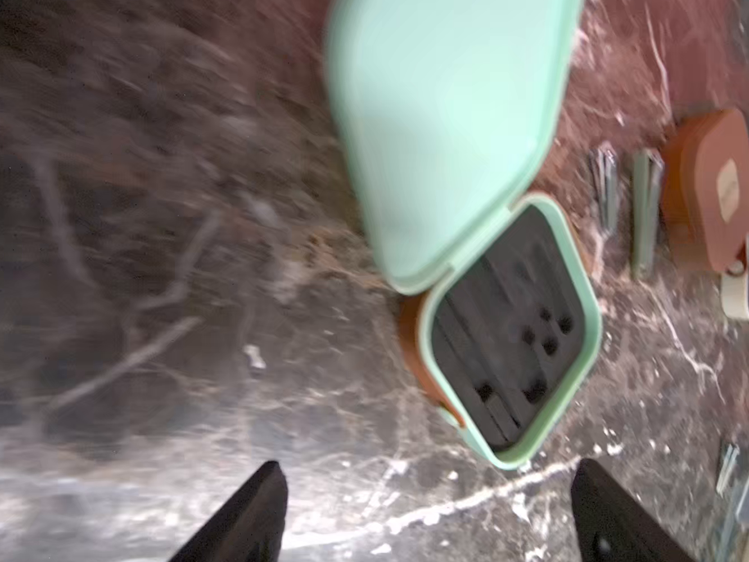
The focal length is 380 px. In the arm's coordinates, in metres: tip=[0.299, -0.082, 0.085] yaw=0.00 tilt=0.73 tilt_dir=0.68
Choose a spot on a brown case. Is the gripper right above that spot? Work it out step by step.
Brown case: at (704, 193)
Going straight down, the gripper lands at: (326, 393)
Error right in the picture ≈ 0.278 m
Error up in the picture ≈ 0.093 m
Picture right, in the arm's axes = (cos(yaw), sin(yaw)) = (cos(0.00), sin(0.00)) = (1.000, 0.000)
Picture up, in the arm's axes = (-sin(yaw), cos(yaw)) = (0.000, 1.000)
Move = error right · picture right + error up · picture up = 0.278 · (1.000, 0.000) + 0.093 · (0.000, 1.000) = (0.278, 0.093) m
Goal = tip + move = (0.299, -0.082) + (0.278, 0.093) = (0.577, 0.011) m
Distance to move = √(0.278² + 0.093²) = 0.293 m
Lined up (within 0.02 m)? 0.293 ≥ 0.02, so no
